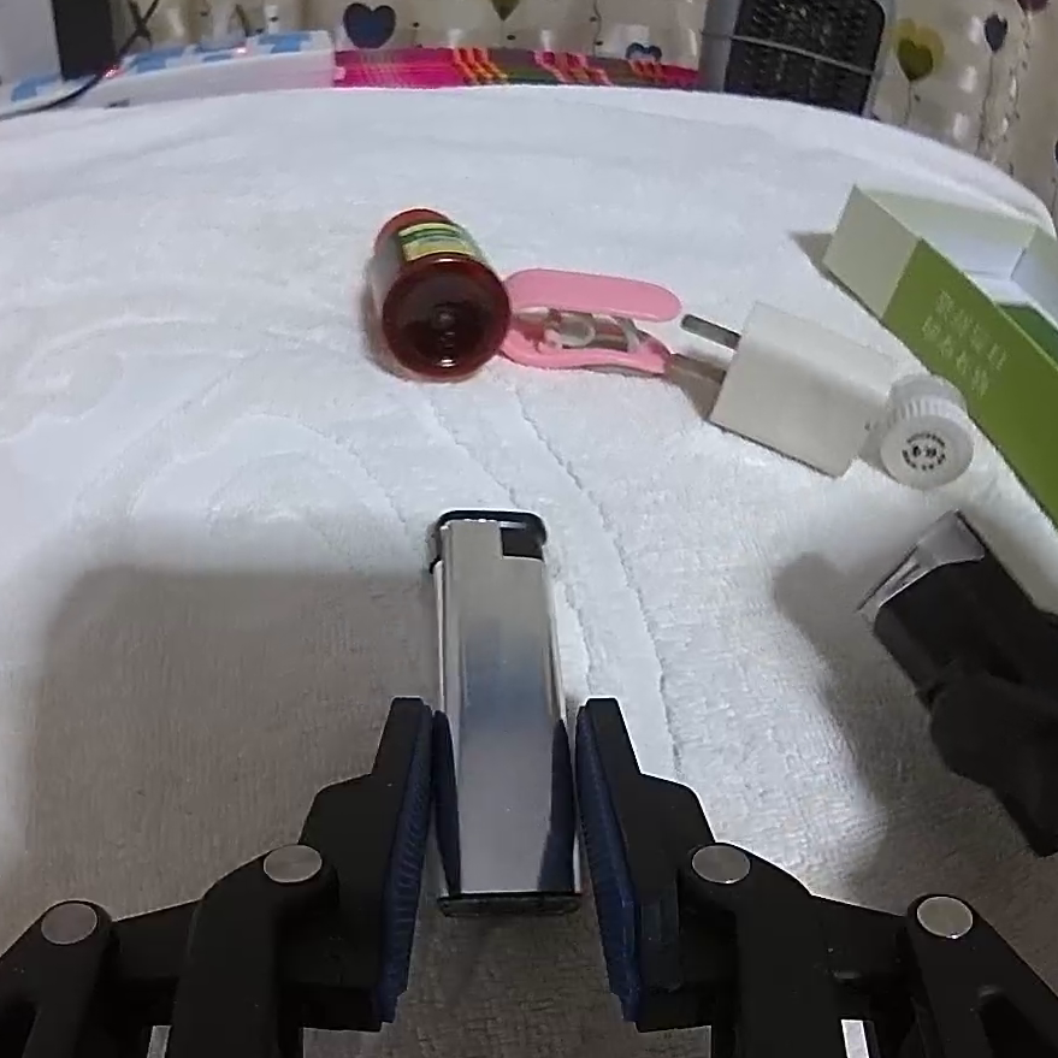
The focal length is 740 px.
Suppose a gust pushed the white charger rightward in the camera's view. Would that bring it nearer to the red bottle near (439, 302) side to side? no
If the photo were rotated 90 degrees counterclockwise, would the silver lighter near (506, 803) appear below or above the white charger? below
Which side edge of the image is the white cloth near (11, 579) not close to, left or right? right
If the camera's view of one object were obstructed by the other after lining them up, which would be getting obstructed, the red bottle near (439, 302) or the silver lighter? the red bottle
